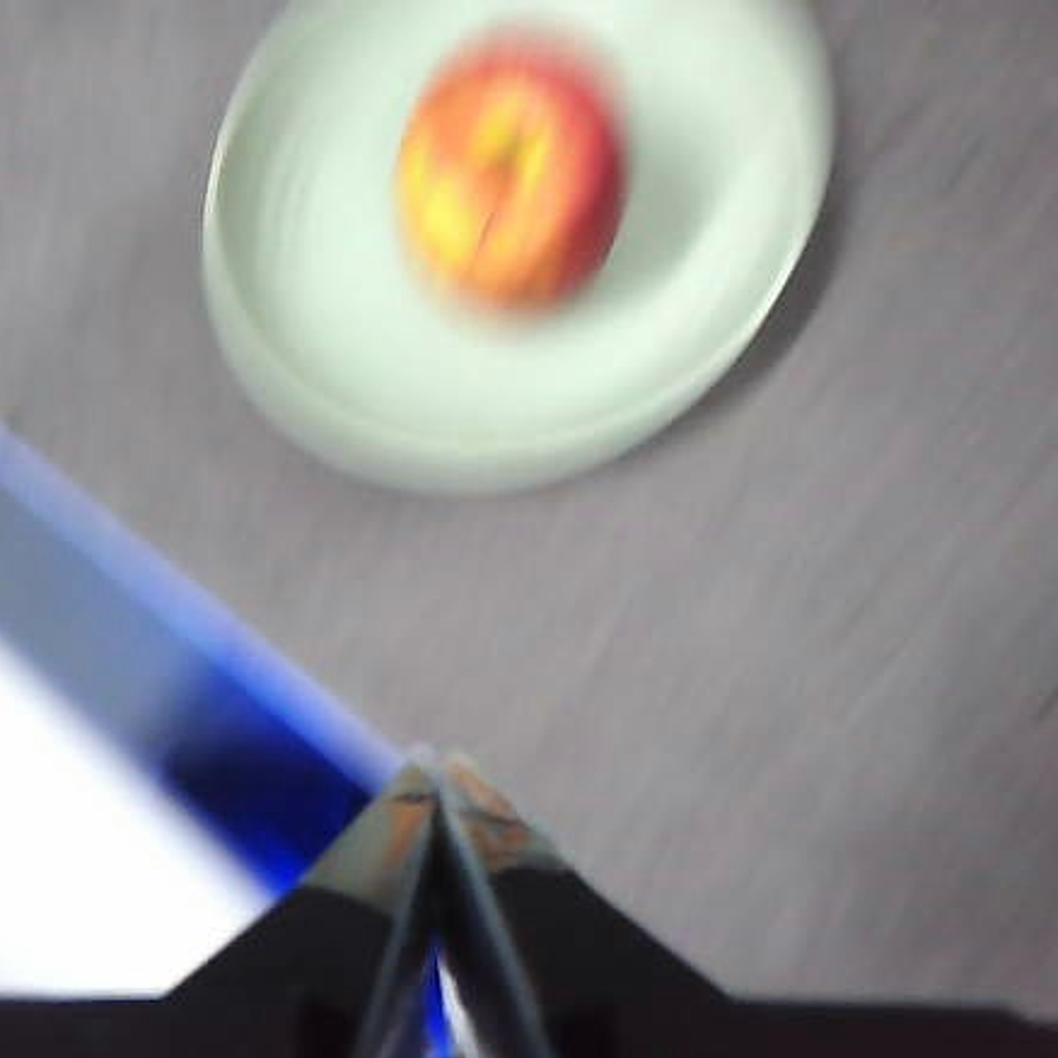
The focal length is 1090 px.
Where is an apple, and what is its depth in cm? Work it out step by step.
Pixel: (508, 182)
Opposite edges: (397, 169), (624, 169)
Span in the image = 624 - 397 = 227 px
Physical span: about 6.6 cm
Depth = focal length * physical span / span in the image = 1090 * 6.6 / 227 = 31.7 cm
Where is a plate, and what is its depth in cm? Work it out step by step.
Pixel: (416, 387)
Opposite edges: (204, 246), (803, 246)
Span in the image = 803 - 204 = 599 px
Physical span: about 20.5 cm
Depth = focal length * physical span / span in the image = 1090 * 20.5 / 599 = 37.3 cm
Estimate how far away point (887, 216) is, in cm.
35.5
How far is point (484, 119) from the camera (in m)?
0.31
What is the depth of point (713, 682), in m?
0.33
